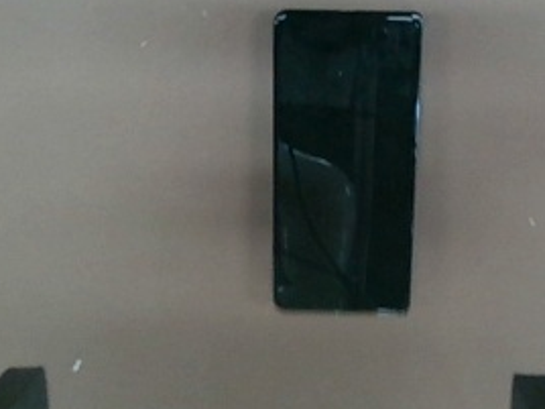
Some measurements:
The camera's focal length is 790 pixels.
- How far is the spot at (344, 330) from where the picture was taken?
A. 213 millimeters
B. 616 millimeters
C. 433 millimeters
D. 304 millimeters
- C.
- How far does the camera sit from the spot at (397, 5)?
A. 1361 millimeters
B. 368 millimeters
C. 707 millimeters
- B.
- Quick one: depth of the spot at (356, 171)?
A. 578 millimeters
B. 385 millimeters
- B.
